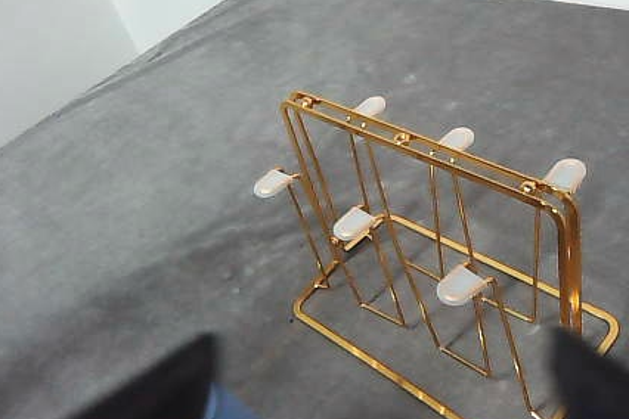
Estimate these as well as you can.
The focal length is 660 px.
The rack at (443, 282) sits 22.4 centimetres from the gripper's fingertips.
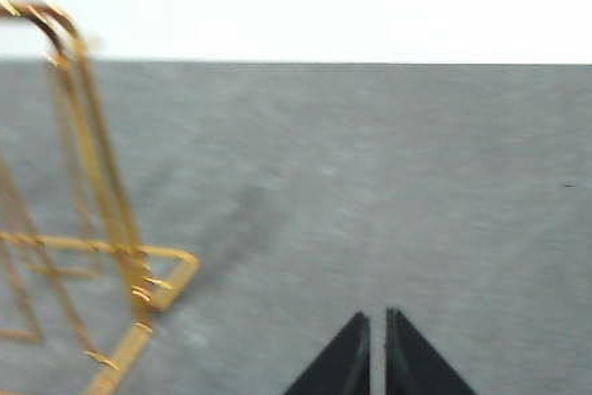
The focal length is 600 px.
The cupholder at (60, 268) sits 33.3 centimetres from the gripper's fingertips.
